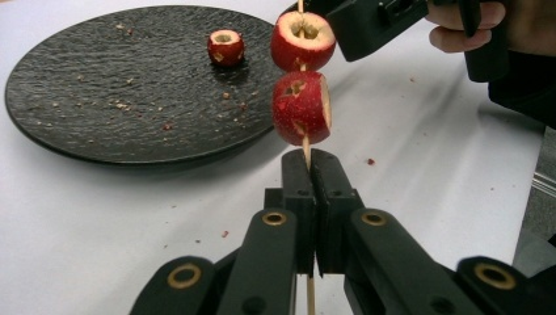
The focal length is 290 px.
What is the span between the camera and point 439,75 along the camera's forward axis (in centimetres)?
27.4

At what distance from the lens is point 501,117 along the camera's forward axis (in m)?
0.23

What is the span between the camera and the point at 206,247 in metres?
0.15

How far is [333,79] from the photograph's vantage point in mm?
257

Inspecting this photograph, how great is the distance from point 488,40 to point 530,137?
3.94 inches

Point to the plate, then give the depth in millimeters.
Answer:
(99, 125), 177 millimeters

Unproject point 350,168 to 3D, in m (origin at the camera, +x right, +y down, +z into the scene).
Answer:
(0.048, 0.007, 0.188)

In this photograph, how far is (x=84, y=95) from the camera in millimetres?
197

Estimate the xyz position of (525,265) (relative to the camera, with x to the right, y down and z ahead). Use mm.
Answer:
(237, 104, 271)

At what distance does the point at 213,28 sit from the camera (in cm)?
27.2

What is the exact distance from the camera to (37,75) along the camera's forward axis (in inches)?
7.69

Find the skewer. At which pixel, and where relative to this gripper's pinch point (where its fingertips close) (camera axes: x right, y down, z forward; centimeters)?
(304, 150), offset (0.0, -1.0, -1.3)

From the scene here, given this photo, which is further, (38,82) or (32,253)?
(38,82)

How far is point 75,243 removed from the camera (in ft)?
0.47

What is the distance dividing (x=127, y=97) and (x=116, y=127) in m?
0.04

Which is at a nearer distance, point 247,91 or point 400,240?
point 400,240

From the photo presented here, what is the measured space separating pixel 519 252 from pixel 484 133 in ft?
0.49

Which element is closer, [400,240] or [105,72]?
[400,240]

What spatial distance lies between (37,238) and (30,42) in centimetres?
21.6
